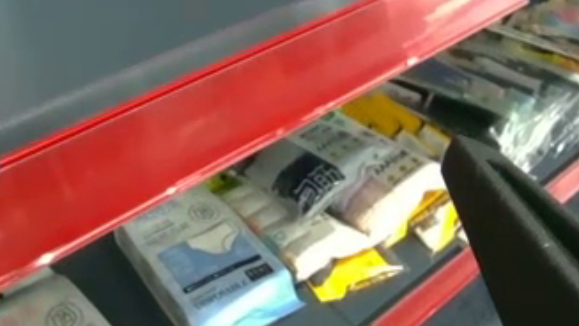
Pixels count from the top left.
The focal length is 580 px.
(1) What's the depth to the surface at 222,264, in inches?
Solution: ~23.1 inches
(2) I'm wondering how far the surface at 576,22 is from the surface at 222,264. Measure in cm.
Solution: ~77.6 centimeters
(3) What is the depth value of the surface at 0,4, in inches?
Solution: ~9.0 inches
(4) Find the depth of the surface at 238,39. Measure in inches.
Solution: ~9.0 inches
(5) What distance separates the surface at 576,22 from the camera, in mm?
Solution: ~1056 millimeters
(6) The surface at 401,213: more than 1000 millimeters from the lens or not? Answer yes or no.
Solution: No
